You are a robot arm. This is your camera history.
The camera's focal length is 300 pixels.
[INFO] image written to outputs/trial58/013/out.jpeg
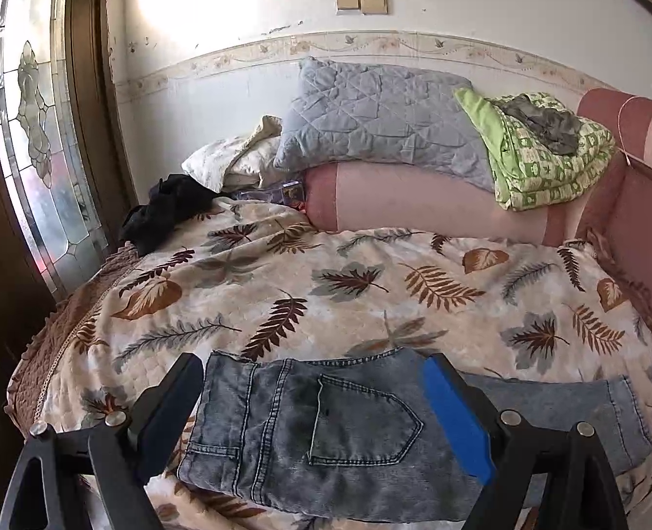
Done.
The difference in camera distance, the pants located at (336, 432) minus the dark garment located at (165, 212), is -471 mm.
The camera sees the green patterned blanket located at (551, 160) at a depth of 549 mm.
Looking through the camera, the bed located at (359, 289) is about 565 mm away.
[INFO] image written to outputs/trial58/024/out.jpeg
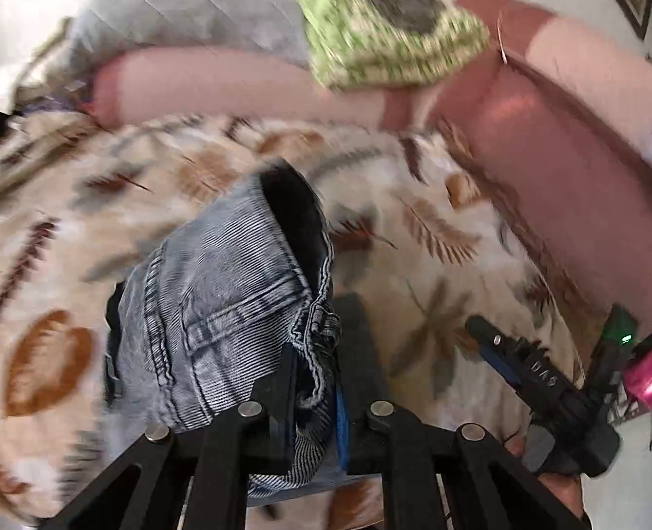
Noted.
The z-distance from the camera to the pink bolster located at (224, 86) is 525 mm.
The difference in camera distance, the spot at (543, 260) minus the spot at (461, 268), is 65 mm.
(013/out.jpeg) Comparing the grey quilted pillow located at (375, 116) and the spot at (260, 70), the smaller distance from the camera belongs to the grey quilted pillow located at (375, 116).
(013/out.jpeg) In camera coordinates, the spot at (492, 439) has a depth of 63 mm.
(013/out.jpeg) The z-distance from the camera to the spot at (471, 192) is 705 mm.
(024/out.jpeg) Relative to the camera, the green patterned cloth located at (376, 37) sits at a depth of 445 mm.
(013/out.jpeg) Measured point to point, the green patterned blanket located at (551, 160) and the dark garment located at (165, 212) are 1035 mm apart.
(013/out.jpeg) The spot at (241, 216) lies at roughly 804 mm from the camera.
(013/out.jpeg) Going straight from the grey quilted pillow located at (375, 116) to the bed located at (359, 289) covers 458 mm.
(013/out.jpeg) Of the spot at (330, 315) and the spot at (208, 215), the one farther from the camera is the spot at (208, 215).
